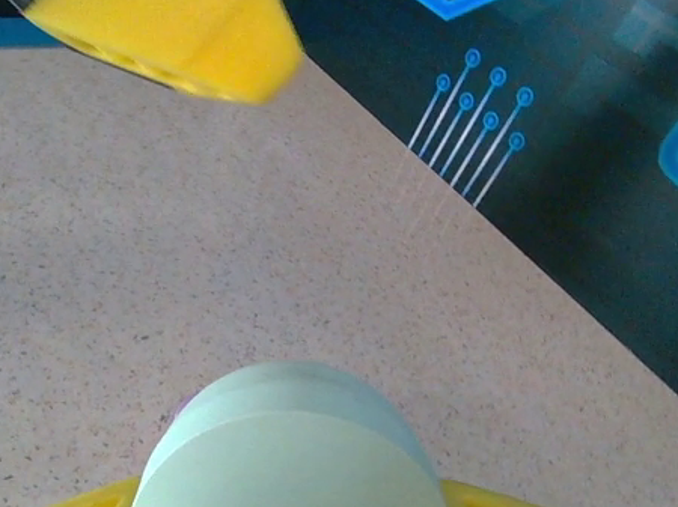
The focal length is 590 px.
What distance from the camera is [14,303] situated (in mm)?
378

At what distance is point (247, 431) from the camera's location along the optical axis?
64 mm

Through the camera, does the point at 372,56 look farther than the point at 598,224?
Yes

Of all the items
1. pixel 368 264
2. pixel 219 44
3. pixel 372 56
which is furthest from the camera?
pixel 372 56

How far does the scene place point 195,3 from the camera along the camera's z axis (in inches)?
5.16

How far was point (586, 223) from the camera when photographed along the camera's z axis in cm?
58.1

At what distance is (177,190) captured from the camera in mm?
521

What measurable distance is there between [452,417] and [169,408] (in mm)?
206

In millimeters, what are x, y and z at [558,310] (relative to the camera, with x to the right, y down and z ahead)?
(208, 56, 579)

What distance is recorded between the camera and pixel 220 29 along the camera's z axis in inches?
5.15

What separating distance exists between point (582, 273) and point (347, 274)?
0.794 feet

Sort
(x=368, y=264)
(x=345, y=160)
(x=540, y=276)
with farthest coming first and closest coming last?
(x=345, y=160) → (x=540, y=276) → (x=368, y=264)

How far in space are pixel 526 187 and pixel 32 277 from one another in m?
0.468

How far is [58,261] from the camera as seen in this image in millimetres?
417

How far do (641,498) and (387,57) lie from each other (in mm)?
523

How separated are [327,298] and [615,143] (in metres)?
0.294

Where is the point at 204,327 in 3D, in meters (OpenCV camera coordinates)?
(-0.098, 0.054, 0.418)

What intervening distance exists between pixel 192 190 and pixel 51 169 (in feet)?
0.393

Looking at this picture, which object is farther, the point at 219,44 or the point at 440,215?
the point at 440,215

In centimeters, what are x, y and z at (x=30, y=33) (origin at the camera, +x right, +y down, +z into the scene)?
(-34.8, -24.9, 65.0)

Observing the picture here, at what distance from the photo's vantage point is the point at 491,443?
43.1 centimetres

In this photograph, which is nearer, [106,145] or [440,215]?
[106,145]

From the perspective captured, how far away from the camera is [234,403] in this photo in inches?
2.72
